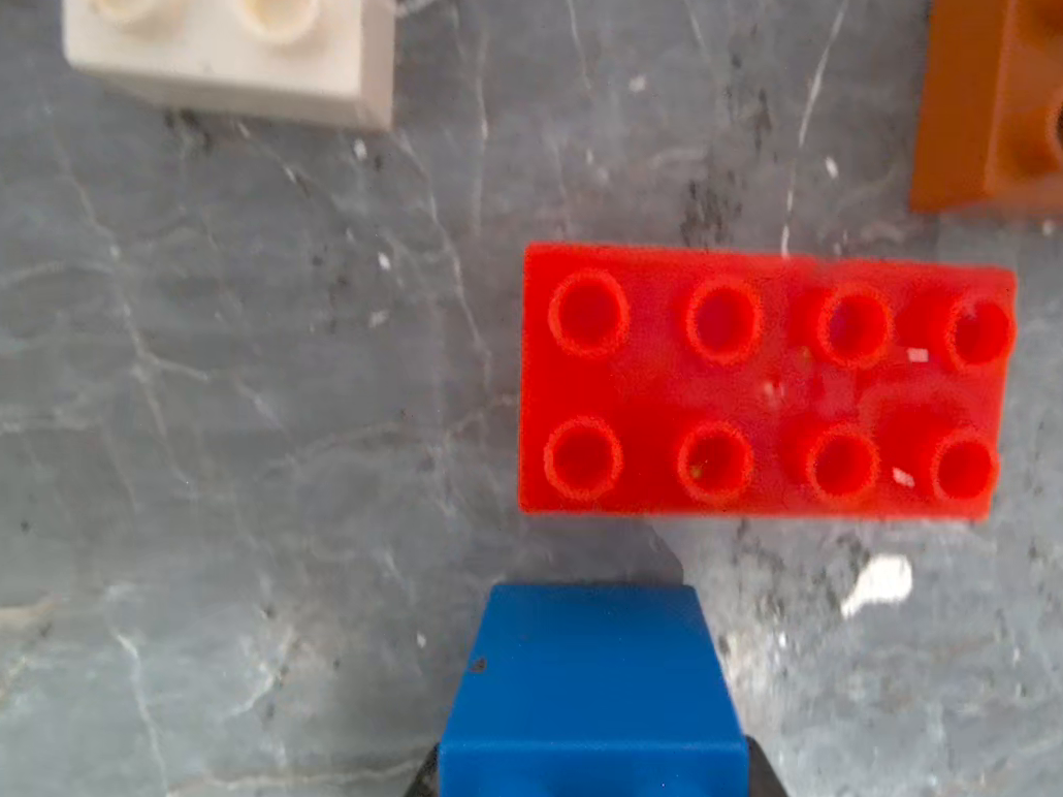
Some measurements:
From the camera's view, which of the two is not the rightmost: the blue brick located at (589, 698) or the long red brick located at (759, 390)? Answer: The blue brick.
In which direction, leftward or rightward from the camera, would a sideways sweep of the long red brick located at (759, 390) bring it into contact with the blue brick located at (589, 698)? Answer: Leftward.
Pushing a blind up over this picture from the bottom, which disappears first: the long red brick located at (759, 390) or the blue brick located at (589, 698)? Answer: The blue brick.
